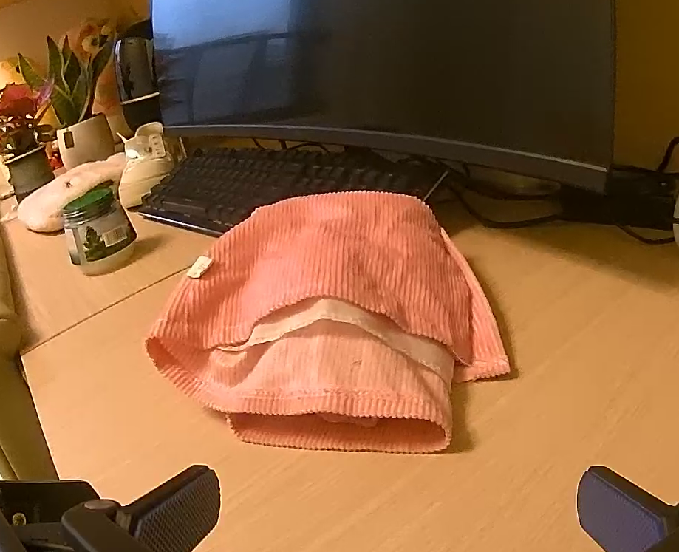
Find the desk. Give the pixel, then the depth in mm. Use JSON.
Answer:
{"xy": [649, 372], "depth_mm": 288}

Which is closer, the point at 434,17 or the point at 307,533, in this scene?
the point at 307,533

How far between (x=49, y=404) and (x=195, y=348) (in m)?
0.161

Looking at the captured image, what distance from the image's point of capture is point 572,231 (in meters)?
0.470

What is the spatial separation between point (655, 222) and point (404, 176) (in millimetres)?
233

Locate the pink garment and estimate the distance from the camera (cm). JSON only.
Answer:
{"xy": [332, 312], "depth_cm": 29.0}

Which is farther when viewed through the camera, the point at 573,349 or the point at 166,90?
the point at 166,90

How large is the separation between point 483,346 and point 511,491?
0.348 feet

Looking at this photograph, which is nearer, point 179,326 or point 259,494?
point 259,494

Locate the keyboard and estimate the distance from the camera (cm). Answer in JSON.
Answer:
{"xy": [273, 185], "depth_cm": 58.2}

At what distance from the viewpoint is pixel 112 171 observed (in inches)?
33.47

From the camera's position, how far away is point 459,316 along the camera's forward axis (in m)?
0.332

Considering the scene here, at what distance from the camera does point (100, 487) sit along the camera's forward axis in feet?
0.947

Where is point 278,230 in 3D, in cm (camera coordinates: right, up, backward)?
(-4.4, 3.2, -39.1)

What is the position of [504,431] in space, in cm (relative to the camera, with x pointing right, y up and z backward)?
(8.6, -8.1, -27.3)

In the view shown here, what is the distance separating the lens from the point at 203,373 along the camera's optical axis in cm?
32.5

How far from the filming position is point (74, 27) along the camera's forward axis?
1472 millimetres

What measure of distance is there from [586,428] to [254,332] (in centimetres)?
19.0

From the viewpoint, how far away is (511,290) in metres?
0.400

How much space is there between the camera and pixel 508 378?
31.0 cm
